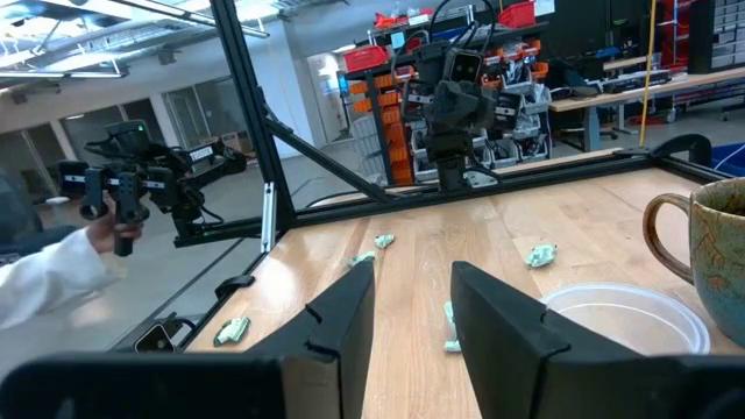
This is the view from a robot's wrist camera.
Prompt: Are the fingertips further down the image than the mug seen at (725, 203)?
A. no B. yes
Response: B

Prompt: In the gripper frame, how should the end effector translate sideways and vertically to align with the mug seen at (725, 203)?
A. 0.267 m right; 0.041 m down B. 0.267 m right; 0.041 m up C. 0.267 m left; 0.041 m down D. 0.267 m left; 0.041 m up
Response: A

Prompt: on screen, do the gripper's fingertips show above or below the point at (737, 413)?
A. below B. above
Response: B

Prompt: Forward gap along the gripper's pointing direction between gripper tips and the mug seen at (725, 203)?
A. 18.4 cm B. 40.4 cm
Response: A

